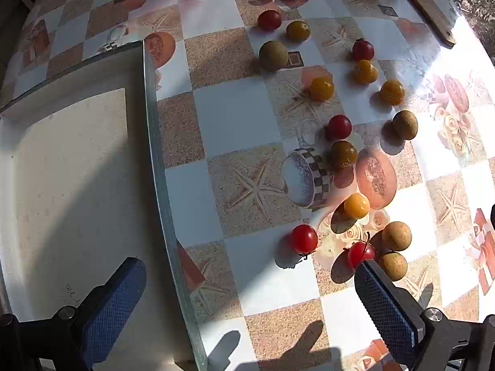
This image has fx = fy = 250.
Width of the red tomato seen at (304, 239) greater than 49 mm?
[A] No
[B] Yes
[A]
